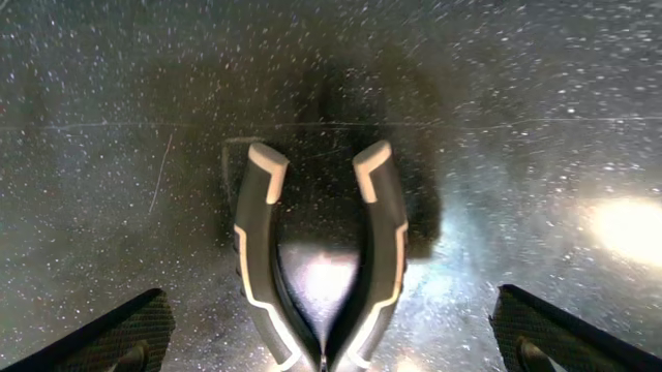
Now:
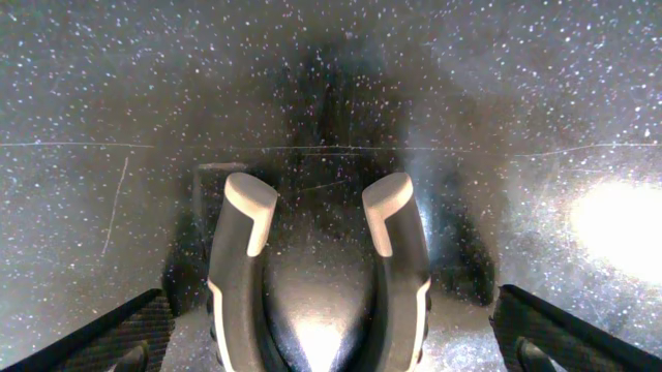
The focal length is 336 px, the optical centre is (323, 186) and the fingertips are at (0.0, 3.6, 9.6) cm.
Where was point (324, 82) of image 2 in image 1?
[322, 73]
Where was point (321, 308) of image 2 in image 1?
[322, 255]
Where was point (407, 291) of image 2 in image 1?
[388, 230]
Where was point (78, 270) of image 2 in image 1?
[129, 226]
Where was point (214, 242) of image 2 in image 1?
[240, 196]
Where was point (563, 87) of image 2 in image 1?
[504, 75]
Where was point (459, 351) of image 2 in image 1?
[436, 293]
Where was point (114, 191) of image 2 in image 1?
[160, 161]
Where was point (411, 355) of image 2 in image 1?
[394, 284]
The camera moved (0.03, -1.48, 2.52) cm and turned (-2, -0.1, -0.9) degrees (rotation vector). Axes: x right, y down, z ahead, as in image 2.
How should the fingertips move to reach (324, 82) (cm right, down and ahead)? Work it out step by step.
Match in image 1: (322, 73)
Lens distortion: small
With the camera's turn undone = (322, 73) rotated by (2, 0.1, 0.9) degrees = (324, 60)
Disparity in y = 60 - 82 = -22 px
Pixels from centre = 60 - 186 = -126 px
Depth = (focal length * move down - pixels from centre * move ahead) / disparity = (336 * (-1.48) - (-126) * 2.52) / (-22) = (-497.28 - (-317.52)) / (-22) = -179.76 / (-22) = 8.2 cm
Right of the camera = (x - centre x) * depth / focal length = (324 - 323) * 8.2 / 336 = 0.0 cm
Down from the camera = (y - centre y) * depth / focal length = (82 - 186) * 8.2 / 336 = -2.5 cm
Offset = (right, down, depth) - fingertips = (0.0, -2.5, 8.2) - (0.0, 3.6, 9.6) = (0.0, -6.1, -1.4) cm
Would the fingertips close on that exact spot? no
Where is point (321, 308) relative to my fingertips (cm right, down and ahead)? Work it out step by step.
Match in image 1: (322, 255)
Lens distortion: small
With the camera's turn undone = (322, 255) rotated by (2, 0.1, 0.9) degrees = (322, 243)
Disparity in y = 243 - 308 = -65 px
Pixels from centre = 243 - 186 = 57 px
Depth = (focal length * move down - pixels from centre * move ahead) / disparity = (336 * (-1.48) - 57 * 2.52) / (-65) = (-497.28 - 143.64) / (-65) = -640.92 / (-65) = 9.9 cm
Right of the camera = (x - centre x) * depth / focal length = (321 - 323) * 9.9 / 336 = -0.1 cm
Down from the camera = (y - centre y) * depth / focal length = (308 - 186) * 9.9 / 336 = 3.6 cm
Offset = (right, down, depth) - fingertips = (-0.1, 3.6, 9.9) - (0.0, 3.6, 9.6) = (-0.1, 0.0, 0.3) cm
Would the fingertips close on that exact spot? yes
